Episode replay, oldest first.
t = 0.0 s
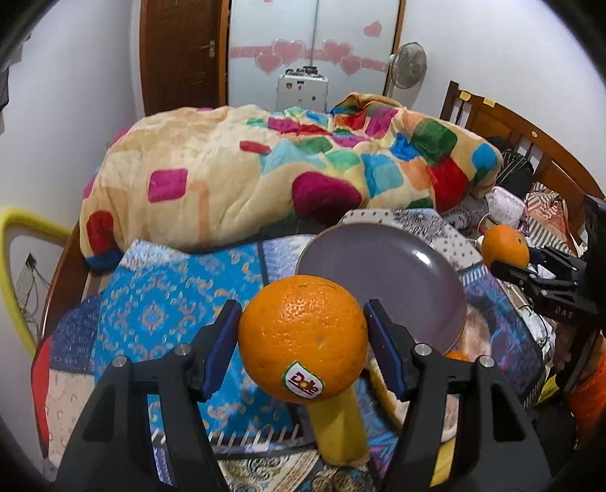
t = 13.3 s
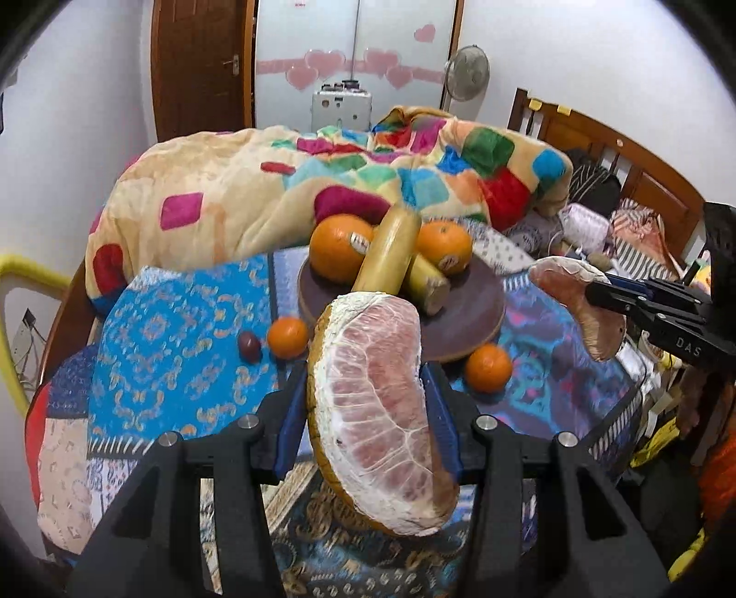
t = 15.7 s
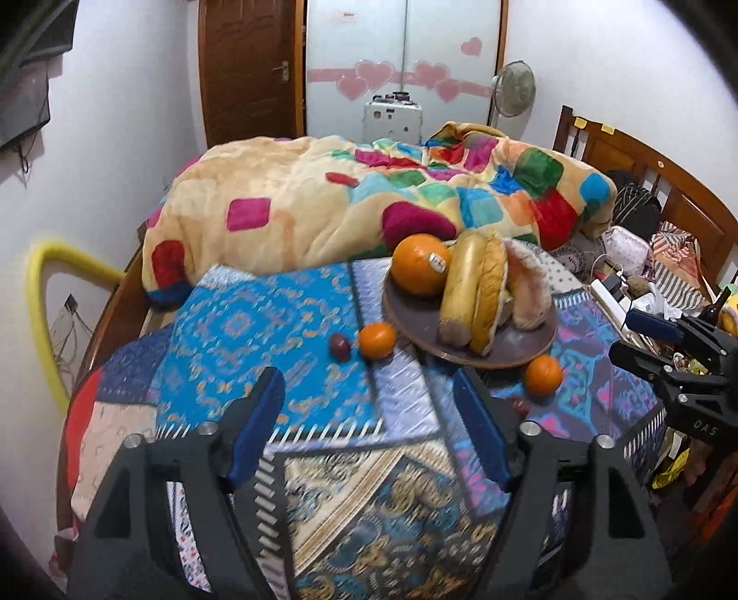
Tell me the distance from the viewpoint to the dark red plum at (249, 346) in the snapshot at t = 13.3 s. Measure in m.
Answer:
0.202
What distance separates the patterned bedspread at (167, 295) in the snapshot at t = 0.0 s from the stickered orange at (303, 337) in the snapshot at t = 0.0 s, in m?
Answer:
0.201
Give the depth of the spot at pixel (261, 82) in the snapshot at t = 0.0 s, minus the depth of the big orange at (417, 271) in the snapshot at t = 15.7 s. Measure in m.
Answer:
1.271
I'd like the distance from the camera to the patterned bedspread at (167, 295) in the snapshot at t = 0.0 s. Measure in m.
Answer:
0.218
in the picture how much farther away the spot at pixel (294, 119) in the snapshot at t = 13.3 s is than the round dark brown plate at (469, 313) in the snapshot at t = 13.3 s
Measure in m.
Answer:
1.405
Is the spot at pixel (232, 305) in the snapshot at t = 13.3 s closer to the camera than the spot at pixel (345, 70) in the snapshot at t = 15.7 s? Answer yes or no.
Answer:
Yes
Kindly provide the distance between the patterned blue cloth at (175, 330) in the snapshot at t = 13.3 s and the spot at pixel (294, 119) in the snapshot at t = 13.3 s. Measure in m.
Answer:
1.947
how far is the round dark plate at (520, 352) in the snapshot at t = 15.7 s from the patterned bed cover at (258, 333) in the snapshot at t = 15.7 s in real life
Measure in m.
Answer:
0.253
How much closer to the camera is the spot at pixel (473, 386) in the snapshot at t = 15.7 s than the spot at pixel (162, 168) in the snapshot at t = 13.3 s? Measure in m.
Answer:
0.372
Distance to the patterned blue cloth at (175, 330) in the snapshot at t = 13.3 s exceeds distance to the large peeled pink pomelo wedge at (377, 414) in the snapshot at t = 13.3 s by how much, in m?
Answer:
0.124
